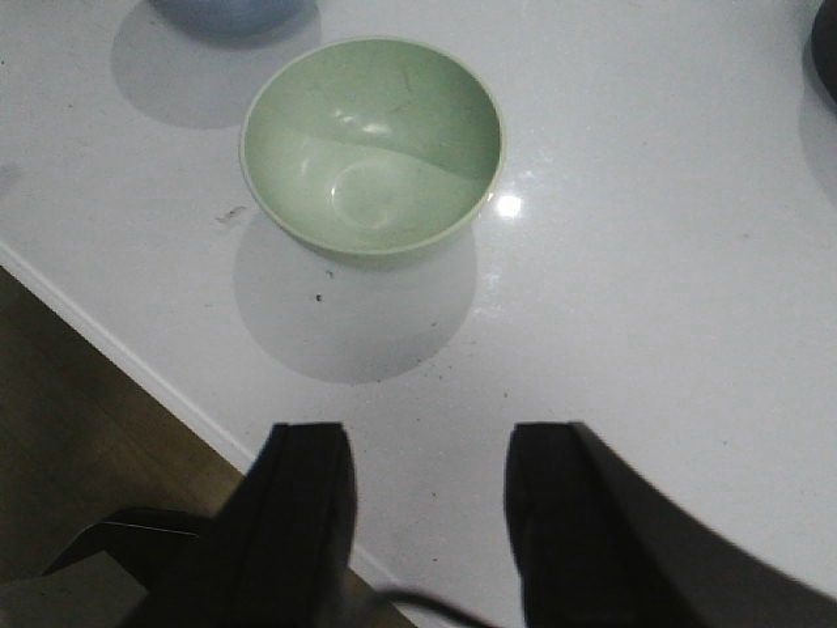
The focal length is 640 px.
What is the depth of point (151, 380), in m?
0.336
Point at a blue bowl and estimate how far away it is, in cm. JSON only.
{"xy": [216, 22], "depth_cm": 38.1}
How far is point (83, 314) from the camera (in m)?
0.351
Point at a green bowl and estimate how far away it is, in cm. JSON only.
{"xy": [373, 138], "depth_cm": 39.1}
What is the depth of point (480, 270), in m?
0.362
